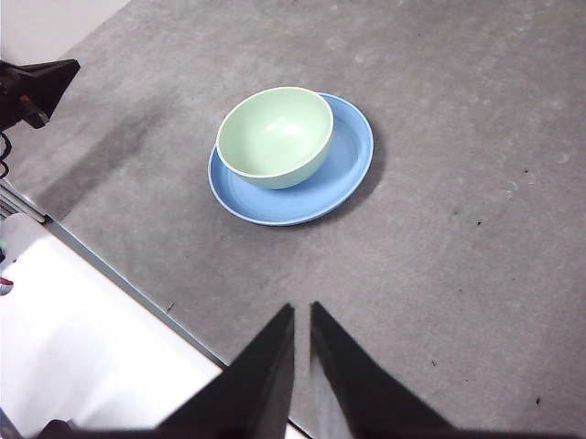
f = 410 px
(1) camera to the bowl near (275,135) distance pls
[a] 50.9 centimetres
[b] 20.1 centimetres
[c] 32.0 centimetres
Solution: a
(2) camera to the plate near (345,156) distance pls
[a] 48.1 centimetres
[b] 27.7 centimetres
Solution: a
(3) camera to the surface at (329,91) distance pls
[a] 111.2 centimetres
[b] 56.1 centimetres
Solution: b
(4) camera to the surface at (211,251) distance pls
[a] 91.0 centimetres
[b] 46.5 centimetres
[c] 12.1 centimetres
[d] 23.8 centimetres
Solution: b
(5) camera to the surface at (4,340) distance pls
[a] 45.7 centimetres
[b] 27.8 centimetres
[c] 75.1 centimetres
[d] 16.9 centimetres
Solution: a
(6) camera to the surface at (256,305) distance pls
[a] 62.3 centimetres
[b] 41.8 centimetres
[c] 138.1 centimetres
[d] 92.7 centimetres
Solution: b
